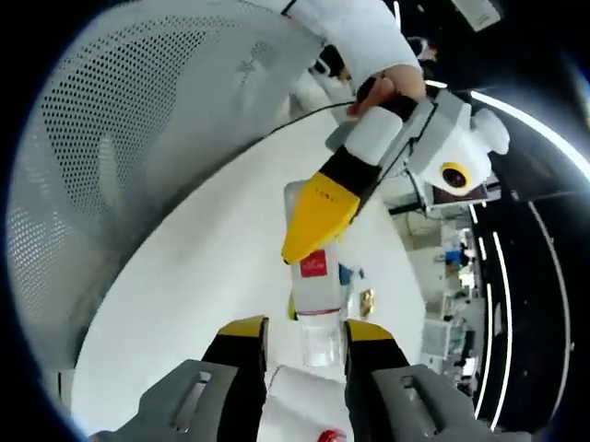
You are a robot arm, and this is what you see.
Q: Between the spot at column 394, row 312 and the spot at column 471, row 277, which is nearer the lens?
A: The nearer one is the spot at column 394, row 312.
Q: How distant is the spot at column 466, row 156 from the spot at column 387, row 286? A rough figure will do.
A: Close to 502 millimeters.
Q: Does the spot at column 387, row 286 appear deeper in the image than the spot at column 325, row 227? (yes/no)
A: Yes
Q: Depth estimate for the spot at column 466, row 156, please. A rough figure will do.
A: It's 96 millimeters away.
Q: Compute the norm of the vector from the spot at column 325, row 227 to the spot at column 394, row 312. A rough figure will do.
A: approx 596 millimeters
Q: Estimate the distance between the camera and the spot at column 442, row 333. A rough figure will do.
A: Approximately 1223 millimeters.
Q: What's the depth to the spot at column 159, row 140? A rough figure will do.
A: Somewhere near 135 millimeters.
